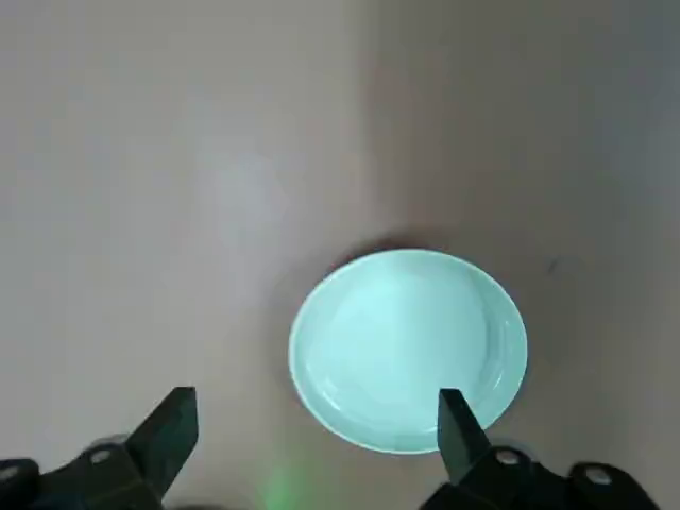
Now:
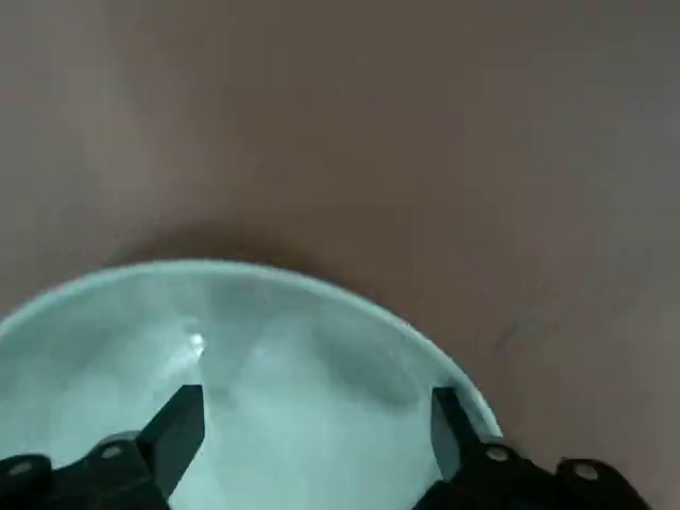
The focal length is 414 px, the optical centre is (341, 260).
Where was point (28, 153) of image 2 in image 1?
[348, 191]
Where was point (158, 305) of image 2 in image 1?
[404, 254]
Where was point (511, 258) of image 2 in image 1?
[559, 221]
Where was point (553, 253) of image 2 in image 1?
[576, 217]
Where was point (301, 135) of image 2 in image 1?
[470, 175]
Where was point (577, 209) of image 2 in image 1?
[585, 197]
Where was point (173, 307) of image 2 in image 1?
[410, 255]
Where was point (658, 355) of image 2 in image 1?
[629, 261]
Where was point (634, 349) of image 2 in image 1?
[618, 259]
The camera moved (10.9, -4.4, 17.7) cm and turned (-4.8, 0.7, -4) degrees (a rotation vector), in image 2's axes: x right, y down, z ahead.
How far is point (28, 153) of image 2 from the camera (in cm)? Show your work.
In image 1: (348, 191)
Lens distortion: small
Without the rotation = (348, 191) rotated by (4.8, -0.7, 4) degrees = (349, 155)
Disparity in x = 349 − 28 = 321 px
Pixels from centre = 349 − 341 = 8 px
Depth = (focal length × move right − pixels from centre × move ahead) / disparity = (414 × 10.9 − 8 × 17.7) / 321 = (4512.6 − 141.6) / 321 = 4371 / 321 = 13.6 cm
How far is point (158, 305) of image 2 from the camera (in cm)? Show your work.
In image 1: (404, 254)
Lens distortion: small
Without the rotation = (404, 254) rotated by (4.8, -0.7, 4) degrees = (401, 224)
Disparity in x = 401 − 158 = 243 px
Pixels from centre = 401 − 341 = 60 px
Depth = (focal length × move right − pixels from centre × move ahead) / disparity = (414 × 10.9 − 60 × 17.7) / 243 = (4512.6 − 1062) / 243 = 3450.6 / 243 = 14.2 cm
